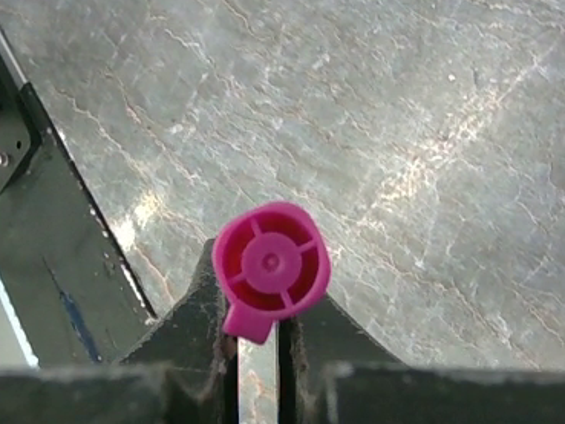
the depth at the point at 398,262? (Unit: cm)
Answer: 27.6 centimetres from the camera.
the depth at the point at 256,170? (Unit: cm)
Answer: 32.0 centimetres from the camera.
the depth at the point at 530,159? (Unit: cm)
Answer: 24.3 centimetres from the camera.
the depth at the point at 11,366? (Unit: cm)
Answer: 44.5 centimetres from the camera.
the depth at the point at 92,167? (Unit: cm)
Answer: 39.6 centimetres from the camera.
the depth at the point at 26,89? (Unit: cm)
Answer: 43.7 centimetres from the camera.
